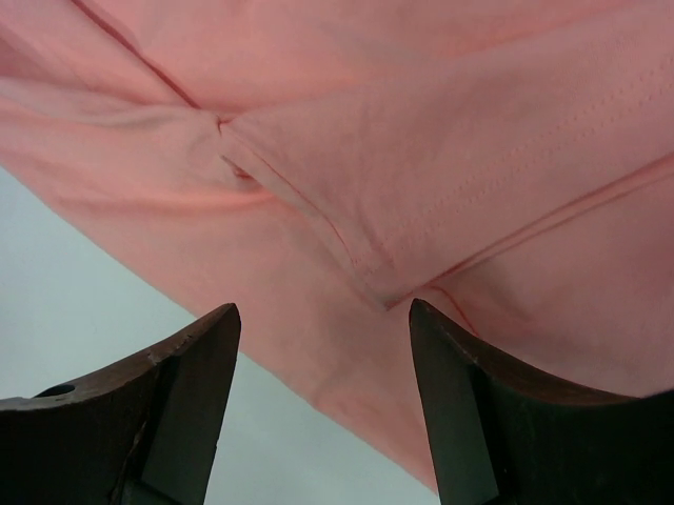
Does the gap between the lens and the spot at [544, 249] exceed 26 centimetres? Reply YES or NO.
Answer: NO
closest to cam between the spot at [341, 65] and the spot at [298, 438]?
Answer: It's the spot at [341, 65].
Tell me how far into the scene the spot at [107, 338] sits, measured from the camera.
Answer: Somewhere near 28.9 centimetres.
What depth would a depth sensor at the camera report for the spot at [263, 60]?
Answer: 18.0 centimetres from the camera.
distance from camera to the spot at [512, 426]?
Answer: The spot at [512, 426] sits about 6.2 centimetres away.
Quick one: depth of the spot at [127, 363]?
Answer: Roughly 9.1 centimetres.
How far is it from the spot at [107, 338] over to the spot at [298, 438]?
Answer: My estimate is 15.3 centimetres.
